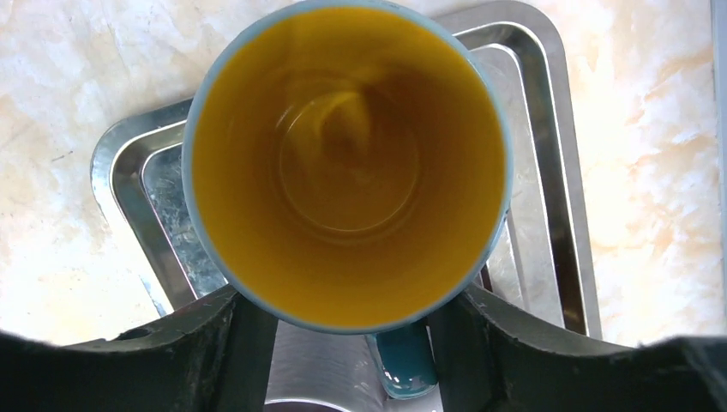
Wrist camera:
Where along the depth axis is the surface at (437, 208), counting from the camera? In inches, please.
4.8 inches
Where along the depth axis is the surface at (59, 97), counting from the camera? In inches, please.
7.4 inches
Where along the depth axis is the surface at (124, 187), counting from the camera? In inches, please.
7.8 inches
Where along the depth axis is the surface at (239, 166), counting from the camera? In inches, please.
4.4 inches
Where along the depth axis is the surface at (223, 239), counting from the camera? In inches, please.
3.5 inches
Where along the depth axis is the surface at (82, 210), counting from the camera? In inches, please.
8.0 inches
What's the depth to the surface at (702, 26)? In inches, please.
8.3 inches
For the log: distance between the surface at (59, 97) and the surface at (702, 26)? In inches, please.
14.0 inches
